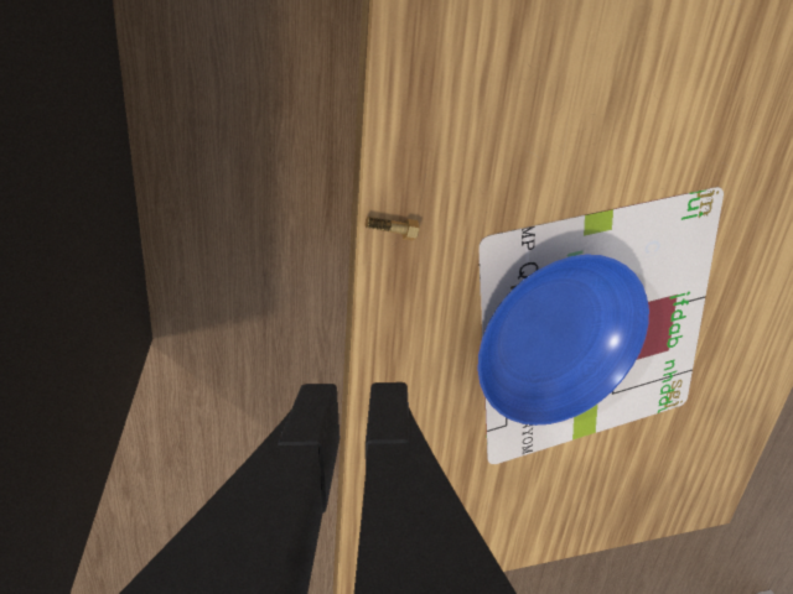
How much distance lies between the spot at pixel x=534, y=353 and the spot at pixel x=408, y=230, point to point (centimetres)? About 20.4 centimetres
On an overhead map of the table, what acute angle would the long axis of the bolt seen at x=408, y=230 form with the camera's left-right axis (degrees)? About 15 deg
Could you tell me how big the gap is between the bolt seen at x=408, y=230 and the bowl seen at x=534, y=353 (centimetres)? About 9.6 centimetres
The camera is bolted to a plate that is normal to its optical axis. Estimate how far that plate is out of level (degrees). About 29 deg
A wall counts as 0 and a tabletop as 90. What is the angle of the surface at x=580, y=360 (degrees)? About 65 deg
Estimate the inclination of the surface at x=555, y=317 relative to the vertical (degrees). About 90 deg
